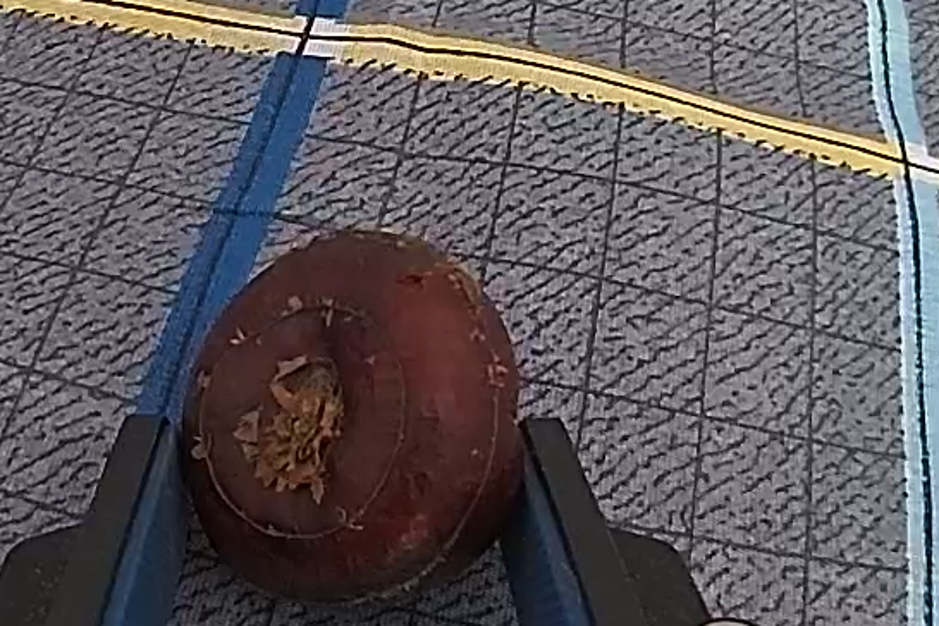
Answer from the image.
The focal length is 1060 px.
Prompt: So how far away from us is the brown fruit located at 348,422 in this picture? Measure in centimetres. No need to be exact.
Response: roughly 11 cm

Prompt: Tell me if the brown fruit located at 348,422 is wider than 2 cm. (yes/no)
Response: yes

